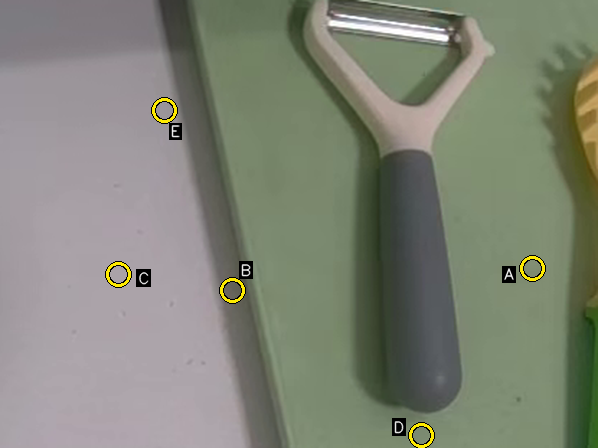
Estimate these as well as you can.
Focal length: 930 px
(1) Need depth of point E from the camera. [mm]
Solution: 311 mm
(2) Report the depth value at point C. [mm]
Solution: 290 mm
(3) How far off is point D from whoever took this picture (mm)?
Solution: 301 mm
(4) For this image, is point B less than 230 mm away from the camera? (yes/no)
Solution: No
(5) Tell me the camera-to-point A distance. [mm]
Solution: 333 mm
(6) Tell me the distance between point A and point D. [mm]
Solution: 75 mm
